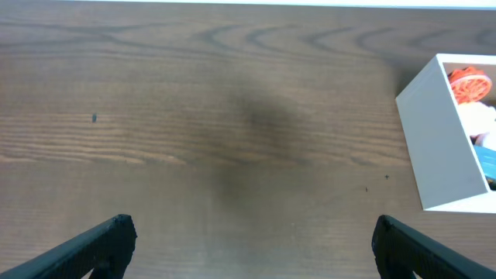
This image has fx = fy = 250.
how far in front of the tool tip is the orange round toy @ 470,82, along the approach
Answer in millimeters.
About 267 millimeters along the axis.
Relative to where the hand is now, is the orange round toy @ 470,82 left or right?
Looks like right.
